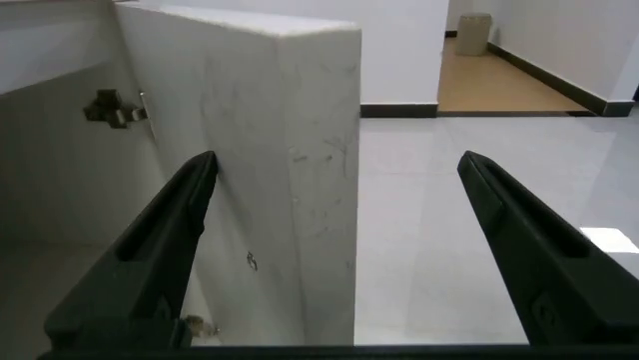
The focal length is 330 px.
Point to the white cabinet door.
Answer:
(311, 200)

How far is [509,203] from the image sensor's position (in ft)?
0.31

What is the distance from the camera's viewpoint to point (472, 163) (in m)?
0.11
